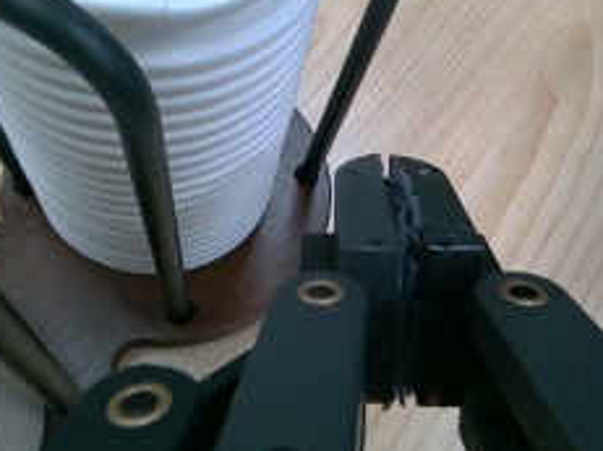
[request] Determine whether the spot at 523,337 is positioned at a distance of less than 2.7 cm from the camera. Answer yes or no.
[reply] No
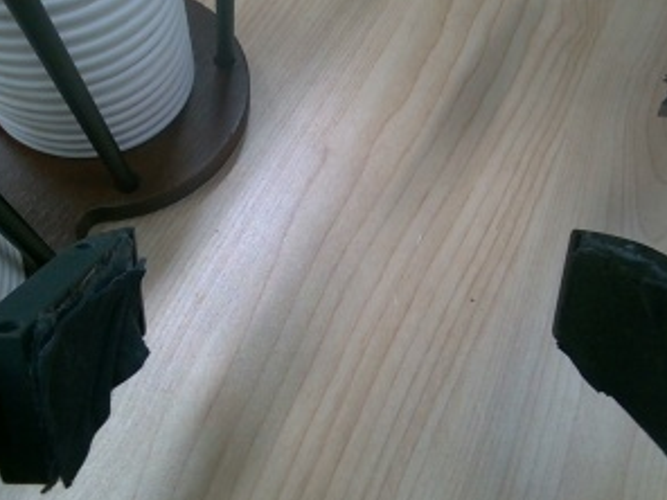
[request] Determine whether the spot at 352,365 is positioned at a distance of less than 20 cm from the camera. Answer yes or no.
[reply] Yes
